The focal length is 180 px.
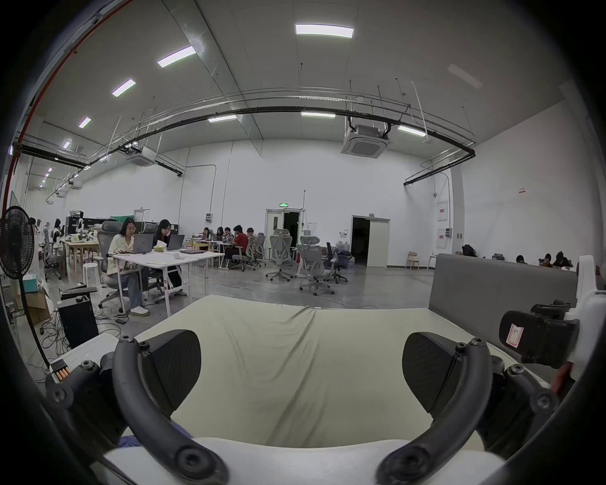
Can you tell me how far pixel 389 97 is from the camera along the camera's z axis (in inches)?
124.06

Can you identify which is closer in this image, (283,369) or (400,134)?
(283,369)

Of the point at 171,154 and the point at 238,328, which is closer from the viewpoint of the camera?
the point at 238,328

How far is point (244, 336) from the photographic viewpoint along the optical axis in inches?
33.91

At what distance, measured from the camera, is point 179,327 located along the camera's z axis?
805 millimetres

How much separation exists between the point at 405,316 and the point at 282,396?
113.8cm

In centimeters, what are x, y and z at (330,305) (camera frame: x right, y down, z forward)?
(44.3, 100.6, 278.4)

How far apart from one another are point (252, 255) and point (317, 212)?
3225mm

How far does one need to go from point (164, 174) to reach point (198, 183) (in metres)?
2.18

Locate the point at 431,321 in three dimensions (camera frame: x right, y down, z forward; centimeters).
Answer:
(97.5, 59.2, 105.7)

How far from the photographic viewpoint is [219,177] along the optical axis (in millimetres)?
6991

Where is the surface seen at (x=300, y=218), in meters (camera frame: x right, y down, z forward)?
(-0.116, -0.987, 7.018)

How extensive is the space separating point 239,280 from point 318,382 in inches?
141.03

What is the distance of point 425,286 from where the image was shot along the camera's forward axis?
3938 mm

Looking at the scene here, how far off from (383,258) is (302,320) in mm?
6768

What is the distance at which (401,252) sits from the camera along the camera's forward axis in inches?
272.39

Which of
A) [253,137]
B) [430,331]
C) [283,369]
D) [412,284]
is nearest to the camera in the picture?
[283,369]

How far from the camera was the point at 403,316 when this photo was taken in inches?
47.32

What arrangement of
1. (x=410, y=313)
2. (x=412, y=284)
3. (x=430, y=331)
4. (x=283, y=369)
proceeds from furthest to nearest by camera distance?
(x=412, y=284) > (x=410, y=313) > (x=430, y=331) > (x=283, y=369)

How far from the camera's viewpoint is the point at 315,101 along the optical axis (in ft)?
12.99

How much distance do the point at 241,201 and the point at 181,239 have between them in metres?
5.15

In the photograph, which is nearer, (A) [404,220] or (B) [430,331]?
(B) [430,331]

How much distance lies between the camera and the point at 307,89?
334.1 cm
